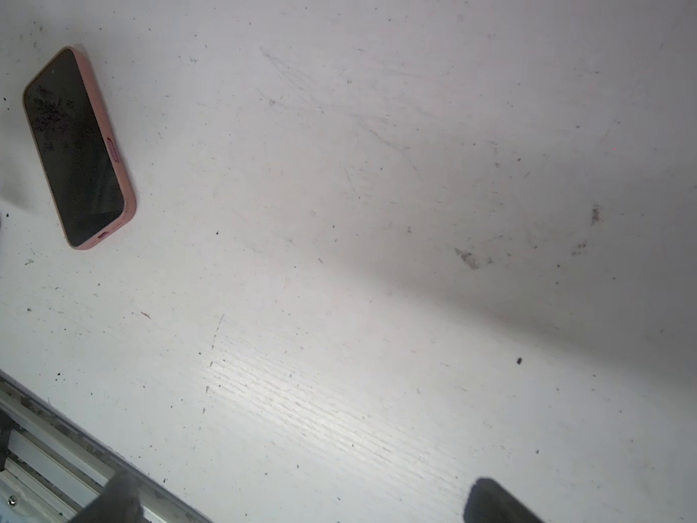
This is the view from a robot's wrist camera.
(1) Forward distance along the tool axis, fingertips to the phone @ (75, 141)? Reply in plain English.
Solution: Projected onto the approach axis, the distance from the fingertips to the phone @ (75, 141) comes to 26cm.
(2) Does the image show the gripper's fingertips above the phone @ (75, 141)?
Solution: No.
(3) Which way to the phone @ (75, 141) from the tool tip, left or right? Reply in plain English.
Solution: From the hand's current position, the phone @ (75, 141) is to the left.
